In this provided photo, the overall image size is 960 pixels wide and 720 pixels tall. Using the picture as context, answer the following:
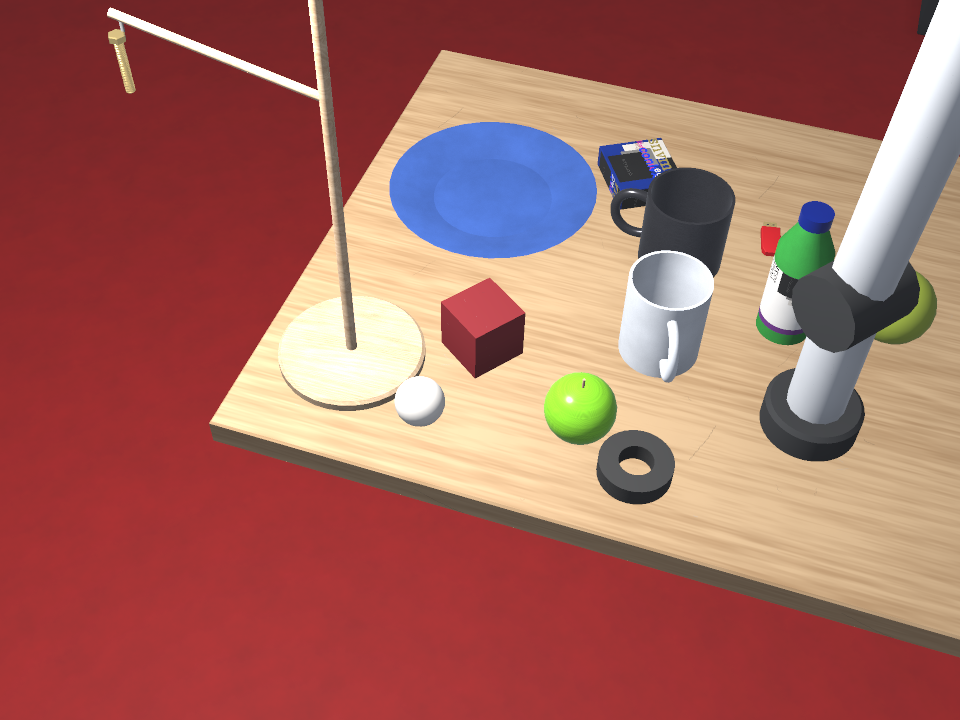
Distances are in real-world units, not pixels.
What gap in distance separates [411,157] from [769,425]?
510mm

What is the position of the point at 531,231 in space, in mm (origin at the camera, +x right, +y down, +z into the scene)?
(55, -138, 1232)

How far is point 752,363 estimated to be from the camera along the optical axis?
1.121 meters

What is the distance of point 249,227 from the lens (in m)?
2.350

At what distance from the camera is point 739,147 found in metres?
1.341

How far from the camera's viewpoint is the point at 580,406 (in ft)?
3.315

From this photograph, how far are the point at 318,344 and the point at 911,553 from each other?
0.569 meters

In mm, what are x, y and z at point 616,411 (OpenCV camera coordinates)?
(123, 46, 1034)

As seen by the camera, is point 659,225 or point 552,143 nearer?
point 659,225

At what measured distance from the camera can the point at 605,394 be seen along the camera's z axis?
1021 mm

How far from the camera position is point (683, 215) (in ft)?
4.021

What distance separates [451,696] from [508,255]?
0.788 m

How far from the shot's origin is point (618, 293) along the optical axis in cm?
118.1

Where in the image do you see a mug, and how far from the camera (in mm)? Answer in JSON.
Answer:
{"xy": [663, 327], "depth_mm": 1055}

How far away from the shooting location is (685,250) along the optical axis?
1.150 metres

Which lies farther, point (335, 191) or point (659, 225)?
point (659, 225)

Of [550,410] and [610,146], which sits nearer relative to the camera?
[550,410]

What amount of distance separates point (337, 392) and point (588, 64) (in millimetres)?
1866

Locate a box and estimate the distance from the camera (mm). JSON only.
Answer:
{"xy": [633, 166], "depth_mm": 1273}
